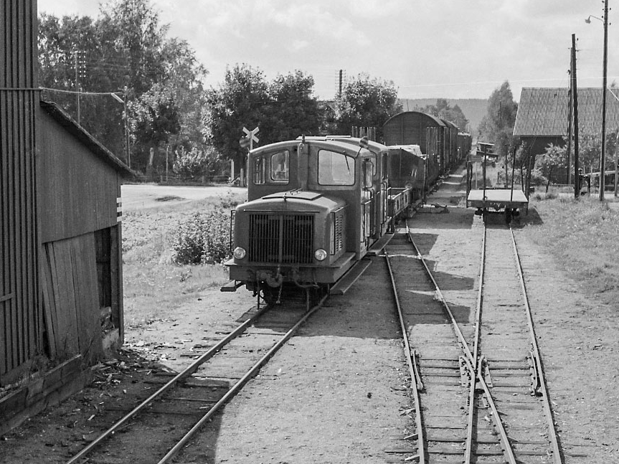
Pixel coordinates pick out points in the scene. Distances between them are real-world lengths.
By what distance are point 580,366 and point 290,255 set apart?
16.7 feet

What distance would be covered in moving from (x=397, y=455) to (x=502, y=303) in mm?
8500

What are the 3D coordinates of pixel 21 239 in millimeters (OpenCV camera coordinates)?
(-3160, 78, 9435)

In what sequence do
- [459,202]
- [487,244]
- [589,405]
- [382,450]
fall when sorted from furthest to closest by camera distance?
1. [459,202]
2. [487,244]
3. [589,405]
4. [382,450]

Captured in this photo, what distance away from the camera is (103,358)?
448 inches

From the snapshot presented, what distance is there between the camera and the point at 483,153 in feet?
120

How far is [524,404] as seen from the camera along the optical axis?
1009cm

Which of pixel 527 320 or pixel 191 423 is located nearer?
pixel 191 423

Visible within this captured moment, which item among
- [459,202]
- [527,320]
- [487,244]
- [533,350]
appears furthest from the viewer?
[459,202]

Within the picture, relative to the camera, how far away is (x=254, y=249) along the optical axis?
579 inches

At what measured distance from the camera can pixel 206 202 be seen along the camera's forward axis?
3768 centimetres

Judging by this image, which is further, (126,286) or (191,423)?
(126,286)

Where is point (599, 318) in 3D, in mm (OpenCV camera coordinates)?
(4942, 1482, 15055)

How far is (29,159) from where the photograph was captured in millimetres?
9574

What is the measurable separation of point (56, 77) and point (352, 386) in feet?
195

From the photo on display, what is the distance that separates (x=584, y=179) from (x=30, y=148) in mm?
41749

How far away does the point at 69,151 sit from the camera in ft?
34.9

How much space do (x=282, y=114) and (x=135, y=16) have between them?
25512mm

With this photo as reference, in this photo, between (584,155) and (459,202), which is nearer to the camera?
(459,202)

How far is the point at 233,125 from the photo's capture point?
165 feet

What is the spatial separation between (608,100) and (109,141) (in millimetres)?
37007

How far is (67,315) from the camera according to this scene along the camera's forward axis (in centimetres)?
1060

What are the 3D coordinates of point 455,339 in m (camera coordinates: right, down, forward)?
(2.21, 1.64, 13.32)
